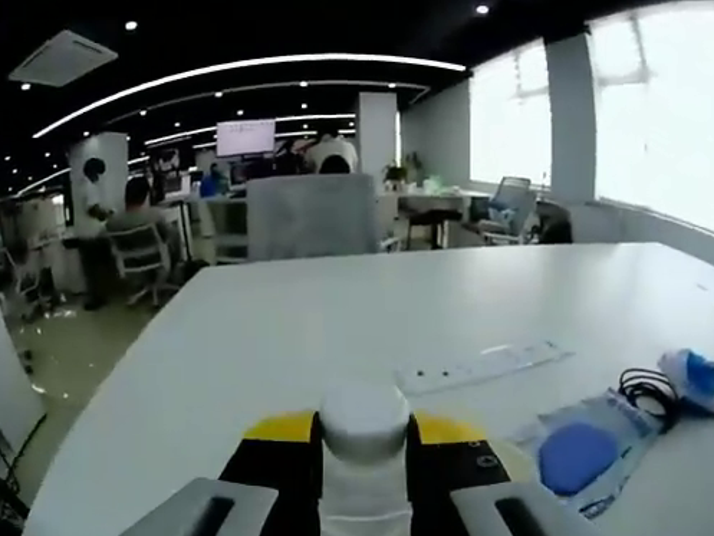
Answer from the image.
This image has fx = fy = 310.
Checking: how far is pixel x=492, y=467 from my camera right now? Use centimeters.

6.1 centimeters

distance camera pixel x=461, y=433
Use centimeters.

8.1 centimeters

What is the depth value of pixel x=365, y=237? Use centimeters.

107.2 centimeters

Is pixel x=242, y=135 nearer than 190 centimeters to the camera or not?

no

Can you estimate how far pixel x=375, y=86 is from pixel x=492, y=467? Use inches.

245.8 inches

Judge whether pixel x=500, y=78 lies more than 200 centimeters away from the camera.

yes

